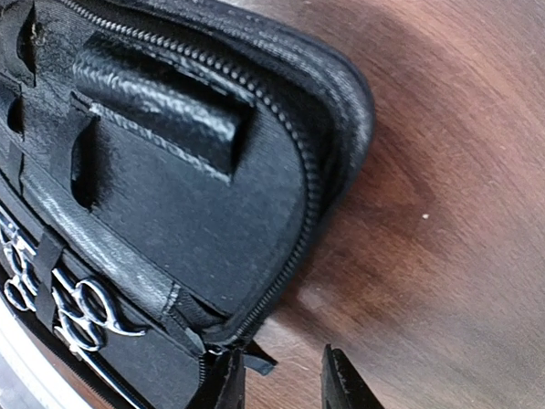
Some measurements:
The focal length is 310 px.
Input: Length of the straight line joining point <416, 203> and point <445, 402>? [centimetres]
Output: ~9.0 cm
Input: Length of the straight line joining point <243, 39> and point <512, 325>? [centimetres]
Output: ~13.4 cm
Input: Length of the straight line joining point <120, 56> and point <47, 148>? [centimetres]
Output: ~7.3 cm
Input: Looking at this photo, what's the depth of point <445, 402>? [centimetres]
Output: ~9.8 cm
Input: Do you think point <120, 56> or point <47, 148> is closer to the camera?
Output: point <120, 56>
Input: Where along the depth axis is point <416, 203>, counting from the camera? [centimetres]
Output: ~8.7 cm
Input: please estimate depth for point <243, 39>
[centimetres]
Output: ~8.2 cm
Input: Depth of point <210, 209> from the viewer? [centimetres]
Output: ~9.7 cm
